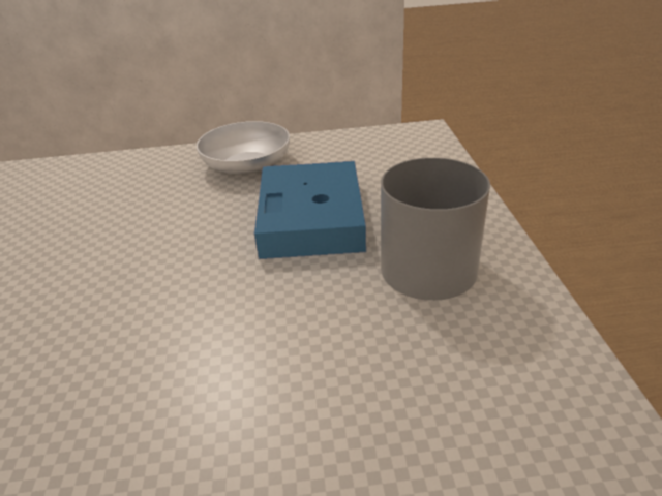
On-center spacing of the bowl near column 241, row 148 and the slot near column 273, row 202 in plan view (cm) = 14.9
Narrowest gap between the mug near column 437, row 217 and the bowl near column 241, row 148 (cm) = 16.7
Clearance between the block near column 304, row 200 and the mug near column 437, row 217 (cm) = 1.7
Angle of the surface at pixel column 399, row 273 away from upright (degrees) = 0
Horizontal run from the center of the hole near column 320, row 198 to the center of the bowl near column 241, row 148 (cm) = 16.7
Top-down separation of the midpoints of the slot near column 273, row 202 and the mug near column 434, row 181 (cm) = 15.7
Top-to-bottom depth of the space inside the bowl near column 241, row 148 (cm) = 2.9
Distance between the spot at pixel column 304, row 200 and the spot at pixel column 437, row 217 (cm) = 16.4
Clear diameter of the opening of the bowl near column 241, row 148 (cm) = 10.6
